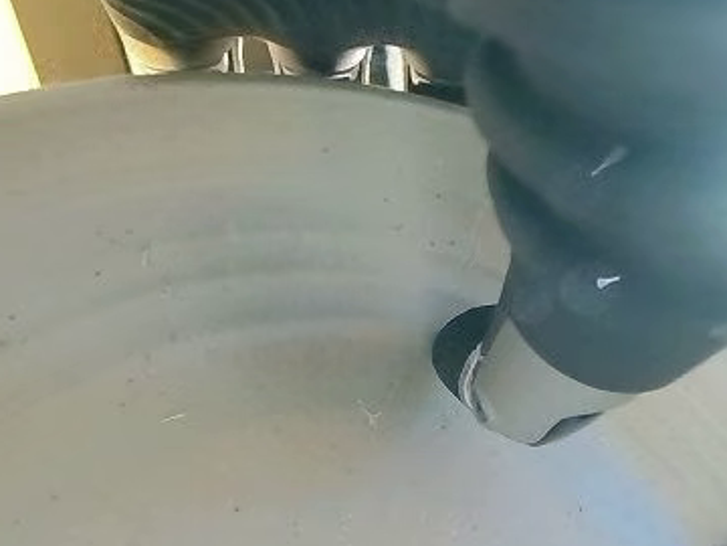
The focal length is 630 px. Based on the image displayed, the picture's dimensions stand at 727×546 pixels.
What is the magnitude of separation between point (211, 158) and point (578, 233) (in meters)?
0.056

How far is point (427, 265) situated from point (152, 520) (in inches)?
2.26

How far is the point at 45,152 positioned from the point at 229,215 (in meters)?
0.025

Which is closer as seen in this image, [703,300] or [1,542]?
[703,300]

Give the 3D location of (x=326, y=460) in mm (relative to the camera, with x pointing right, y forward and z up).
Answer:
(-6, 97, -30)

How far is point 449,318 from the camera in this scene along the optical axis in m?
0.106

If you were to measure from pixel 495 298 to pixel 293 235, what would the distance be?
0.116 feet

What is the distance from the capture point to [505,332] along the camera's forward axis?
6.9 centimetres

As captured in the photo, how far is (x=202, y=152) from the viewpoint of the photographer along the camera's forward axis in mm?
90

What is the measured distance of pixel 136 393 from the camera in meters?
0.093

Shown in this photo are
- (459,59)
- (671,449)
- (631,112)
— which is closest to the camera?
(631,112)

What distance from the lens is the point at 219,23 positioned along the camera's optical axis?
77 mm

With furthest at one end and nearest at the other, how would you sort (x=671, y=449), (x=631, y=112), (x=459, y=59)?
(x=671, y=449), (x=459, y=59), (x=631, y=112)

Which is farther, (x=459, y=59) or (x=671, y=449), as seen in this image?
(x=671, y=449)

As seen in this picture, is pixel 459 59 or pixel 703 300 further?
pixel 459 59

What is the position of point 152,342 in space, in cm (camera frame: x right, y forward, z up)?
(-3.2, 9.6, -1.1)

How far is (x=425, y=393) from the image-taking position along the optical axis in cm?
10.6

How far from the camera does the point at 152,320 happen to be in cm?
9.5

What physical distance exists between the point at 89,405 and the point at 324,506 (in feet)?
0.123

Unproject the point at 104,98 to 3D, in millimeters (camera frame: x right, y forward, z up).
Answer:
(-32, 83, 21)

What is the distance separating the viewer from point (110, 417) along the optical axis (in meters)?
0.091

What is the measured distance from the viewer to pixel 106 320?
92 mm

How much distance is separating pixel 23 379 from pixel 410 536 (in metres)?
0.061
